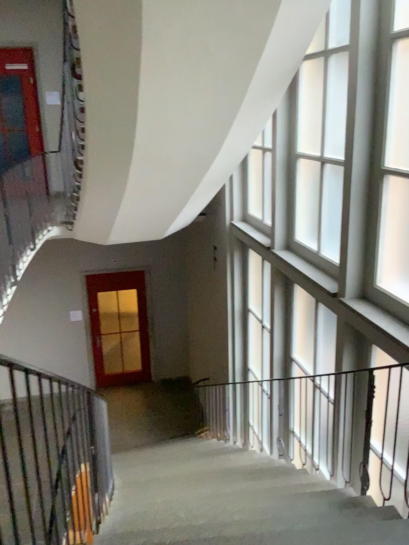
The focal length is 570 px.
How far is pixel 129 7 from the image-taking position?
3.15 meters

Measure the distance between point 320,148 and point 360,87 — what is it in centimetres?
53

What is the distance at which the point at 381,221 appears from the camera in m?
4.06

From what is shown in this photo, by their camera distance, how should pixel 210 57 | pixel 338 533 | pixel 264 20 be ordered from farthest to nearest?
pixel 210 57 → pixel 264 20 → pixel 338 533

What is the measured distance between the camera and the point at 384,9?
3.70 metres

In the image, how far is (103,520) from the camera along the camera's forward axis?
3.25 m

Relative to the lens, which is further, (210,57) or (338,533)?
(210,57)

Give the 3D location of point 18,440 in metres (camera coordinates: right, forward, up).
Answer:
(-0.59, 1.80, -0.53)

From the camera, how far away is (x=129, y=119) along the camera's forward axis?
4.26m

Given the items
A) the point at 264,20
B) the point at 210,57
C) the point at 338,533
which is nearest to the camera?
the point at 338,533

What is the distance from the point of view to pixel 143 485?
14.2 ft

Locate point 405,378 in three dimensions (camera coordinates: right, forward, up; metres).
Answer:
(1.01, 2.82, -0.53)

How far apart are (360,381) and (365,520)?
3.26 feet

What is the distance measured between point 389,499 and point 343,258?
1783mm

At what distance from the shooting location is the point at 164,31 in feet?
11.0

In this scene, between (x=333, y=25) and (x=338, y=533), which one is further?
(x=333, y=25)

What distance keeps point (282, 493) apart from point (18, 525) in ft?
7.42

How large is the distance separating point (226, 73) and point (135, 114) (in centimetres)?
75

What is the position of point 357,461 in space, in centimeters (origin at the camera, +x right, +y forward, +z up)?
(96, 352, -118)

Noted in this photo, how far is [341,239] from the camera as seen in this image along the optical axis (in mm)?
4157

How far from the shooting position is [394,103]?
151 inches

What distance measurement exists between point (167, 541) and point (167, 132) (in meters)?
3.05
